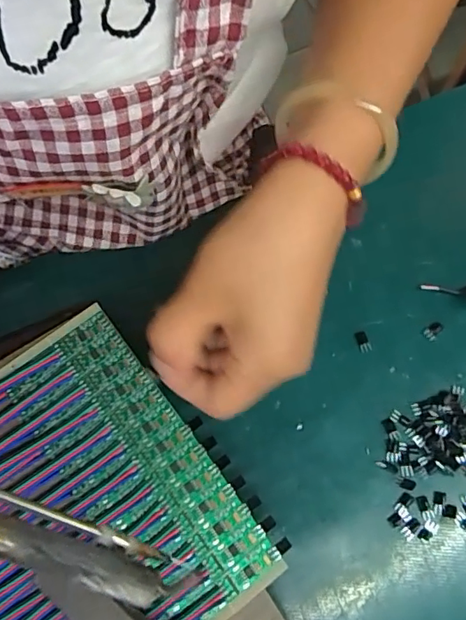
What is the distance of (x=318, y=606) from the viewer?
0.270m

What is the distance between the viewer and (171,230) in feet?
0.992

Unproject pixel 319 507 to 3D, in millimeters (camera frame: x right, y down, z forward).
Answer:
(48, 111, 282)

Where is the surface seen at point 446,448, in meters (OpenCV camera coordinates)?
(0.120, 0.079, 0.290)

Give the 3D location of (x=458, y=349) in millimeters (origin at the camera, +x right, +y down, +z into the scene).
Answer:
(135, 24, 309)

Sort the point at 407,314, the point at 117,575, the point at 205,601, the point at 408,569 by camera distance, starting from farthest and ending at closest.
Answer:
the point at 407,314
the point at 408,569
the point at 205,601
the point at 117,575

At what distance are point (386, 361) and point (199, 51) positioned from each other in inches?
7.96

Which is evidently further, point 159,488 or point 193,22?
point 159,488

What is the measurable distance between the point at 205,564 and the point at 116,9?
23.7 cm

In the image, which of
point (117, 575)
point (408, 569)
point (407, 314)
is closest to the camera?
point (117, 575)

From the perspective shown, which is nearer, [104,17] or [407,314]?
[104,17]

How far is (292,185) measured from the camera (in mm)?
217

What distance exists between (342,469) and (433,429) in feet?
0.188

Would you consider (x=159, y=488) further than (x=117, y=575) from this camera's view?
Yes

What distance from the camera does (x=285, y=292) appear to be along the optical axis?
21.7cm

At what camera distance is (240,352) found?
22.1cm

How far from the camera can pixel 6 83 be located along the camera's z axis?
0.180 metres

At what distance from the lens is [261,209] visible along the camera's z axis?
0.216 m

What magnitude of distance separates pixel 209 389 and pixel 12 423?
0.344 feet

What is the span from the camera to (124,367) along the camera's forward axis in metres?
0.264

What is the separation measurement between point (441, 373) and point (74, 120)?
0.244m

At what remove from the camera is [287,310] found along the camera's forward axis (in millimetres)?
217

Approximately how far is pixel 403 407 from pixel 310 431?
5.7cm
